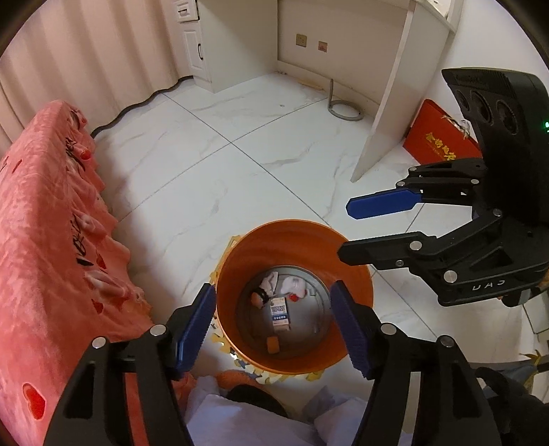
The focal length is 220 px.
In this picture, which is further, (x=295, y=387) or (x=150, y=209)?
(x=150, y=209)

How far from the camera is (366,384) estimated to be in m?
0.473

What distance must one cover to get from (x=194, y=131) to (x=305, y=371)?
1.086m

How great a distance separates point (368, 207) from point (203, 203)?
0.691 meters

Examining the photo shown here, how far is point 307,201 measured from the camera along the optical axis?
768mm

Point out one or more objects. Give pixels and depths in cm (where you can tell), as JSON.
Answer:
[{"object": "red box", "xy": [439, 138], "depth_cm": 70.9}, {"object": "plush pink bedspread", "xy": [37, 222]}, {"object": "soft white plush toy", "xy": [293, 285], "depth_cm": 51.1}, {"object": "orange bin", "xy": [358, 293], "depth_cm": 31.4}, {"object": "small carton", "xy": [279, 312], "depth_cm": 48.4}]

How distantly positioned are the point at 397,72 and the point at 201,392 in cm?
88.5

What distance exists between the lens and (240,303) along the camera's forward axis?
0.506 metres

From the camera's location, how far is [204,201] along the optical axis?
767 millimetres

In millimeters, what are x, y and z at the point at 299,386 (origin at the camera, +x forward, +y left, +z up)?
(477, -72, -450)

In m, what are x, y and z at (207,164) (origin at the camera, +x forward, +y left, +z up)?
(0.855, 0.275, 0.244)

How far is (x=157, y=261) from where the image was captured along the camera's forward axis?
65.0cm

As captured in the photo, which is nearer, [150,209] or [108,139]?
[150,209]

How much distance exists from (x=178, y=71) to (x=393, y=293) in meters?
1.849

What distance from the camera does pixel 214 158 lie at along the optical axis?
0.872m

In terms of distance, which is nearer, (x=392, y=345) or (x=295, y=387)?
(x=392, y=345)

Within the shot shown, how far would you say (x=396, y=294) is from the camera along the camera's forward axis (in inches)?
23.33

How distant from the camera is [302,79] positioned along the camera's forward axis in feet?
4.029
